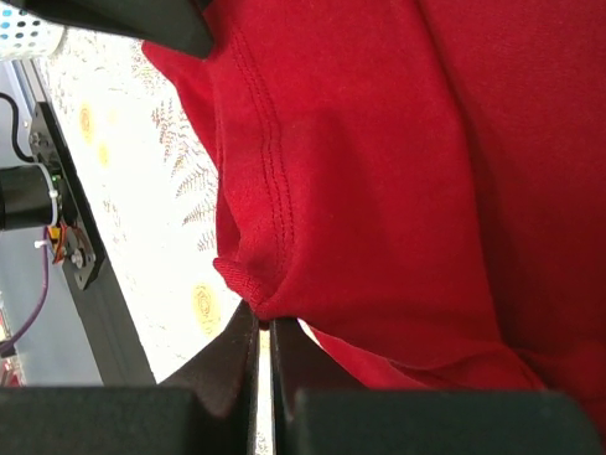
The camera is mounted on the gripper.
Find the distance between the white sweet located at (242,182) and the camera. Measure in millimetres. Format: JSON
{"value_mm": null}
What's the camera depth reading for the red cloth located at (431,159), in millimetres? Format: JSON
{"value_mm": 164}
